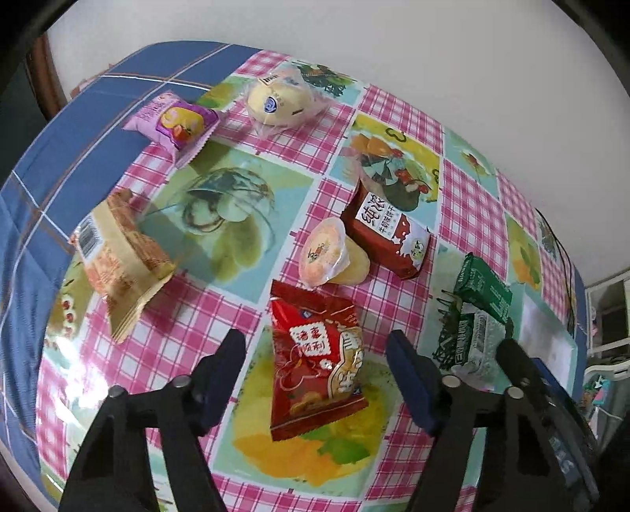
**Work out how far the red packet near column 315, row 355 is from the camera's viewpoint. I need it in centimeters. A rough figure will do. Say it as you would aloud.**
twelve centimetres

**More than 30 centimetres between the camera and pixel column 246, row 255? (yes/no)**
no

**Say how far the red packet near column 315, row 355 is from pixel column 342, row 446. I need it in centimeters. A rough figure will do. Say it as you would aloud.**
nine centimetres

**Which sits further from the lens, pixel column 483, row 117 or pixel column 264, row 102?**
pixel column 483, row 117

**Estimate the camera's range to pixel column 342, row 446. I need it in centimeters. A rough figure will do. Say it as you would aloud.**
fourteen centimetres

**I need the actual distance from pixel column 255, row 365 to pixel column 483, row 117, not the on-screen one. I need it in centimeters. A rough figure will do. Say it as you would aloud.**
forty-three centimetres

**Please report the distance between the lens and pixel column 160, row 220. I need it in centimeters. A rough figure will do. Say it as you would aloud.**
fifteen centimetres

